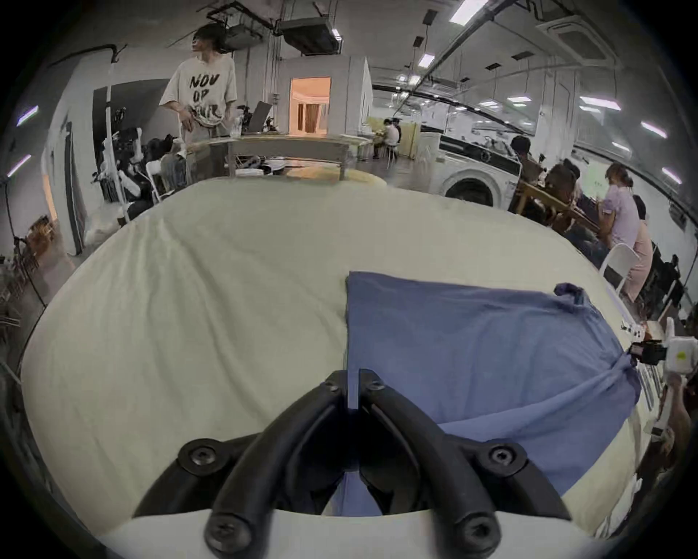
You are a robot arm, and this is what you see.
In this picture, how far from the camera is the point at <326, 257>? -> 32.4 centimeters
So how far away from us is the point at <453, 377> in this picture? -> 17.9 centimeters
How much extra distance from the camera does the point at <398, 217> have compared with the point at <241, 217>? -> 8.2 centimeters
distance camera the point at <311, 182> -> 71.3 centimeters
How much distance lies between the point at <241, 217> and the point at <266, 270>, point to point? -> 22.5 centimeters
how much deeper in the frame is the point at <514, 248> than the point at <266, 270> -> 18.2 centimeters
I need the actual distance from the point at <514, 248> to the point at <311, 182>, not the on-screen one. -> 71.6 centimeters
